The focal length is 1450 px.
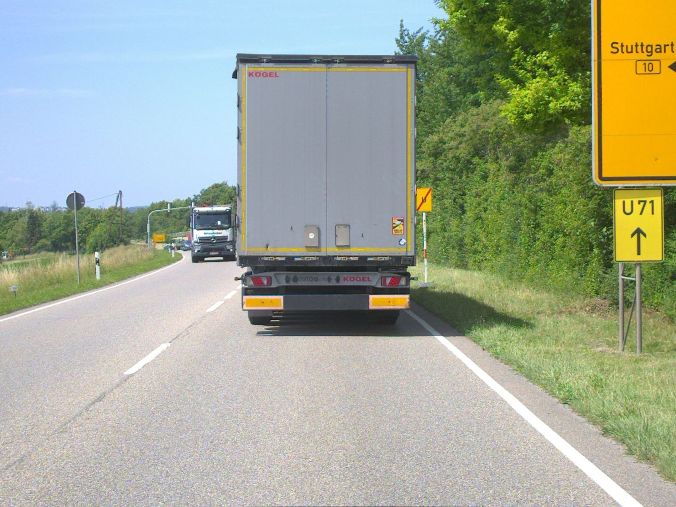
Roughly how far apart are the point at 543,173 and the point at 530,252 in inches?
167

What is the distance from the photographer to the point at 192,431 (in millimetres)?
11063

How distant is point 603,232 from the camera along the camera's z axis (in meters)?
29.5

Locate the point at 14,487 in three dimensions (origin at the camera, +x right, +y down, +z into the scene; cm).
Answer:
(-194, 140, 871)

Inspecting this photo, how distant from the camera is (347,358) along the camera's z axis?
1716 cm

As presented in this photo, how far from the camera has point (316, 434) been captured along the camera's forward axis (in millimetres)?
10907

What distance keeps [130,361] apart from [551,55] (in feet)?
73.2

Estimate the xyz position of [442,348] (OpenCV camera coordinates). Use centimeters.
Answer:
(135, 122, 1864)

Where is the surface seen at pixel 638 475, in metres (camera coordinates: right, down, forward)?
(1.91, 1.40, 9.21)

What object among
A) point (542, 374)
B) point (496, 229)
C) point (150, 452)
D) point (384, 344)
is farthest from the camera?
point (496, 229)

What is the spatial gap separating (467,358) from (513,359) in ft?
2.37

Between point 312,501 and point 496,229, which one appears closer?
point 312,501

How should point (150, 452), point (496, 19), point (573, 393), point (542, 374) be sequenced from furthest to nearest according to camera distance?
point (496, 19) → point (542, 374) → point (573, 393) → point (150, 452)

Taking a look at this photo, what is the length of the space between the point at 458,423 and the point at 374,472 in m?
2.48

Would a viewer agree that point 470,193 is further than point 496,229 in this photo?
Yes

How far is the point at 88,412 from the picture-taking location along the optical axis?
40.1 ft

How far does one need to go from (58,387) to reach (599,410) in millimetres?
5457

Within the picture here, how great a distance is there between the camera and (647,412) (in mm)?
11181

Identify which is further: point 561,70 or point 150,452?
point 561,70

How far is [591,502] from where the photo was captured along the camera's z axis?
27.2 ft

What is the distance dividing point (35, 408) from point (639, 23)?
883cm

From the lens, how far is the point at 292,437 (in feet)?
35.4

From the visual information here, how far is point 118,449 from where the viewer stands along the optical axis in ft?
33.2
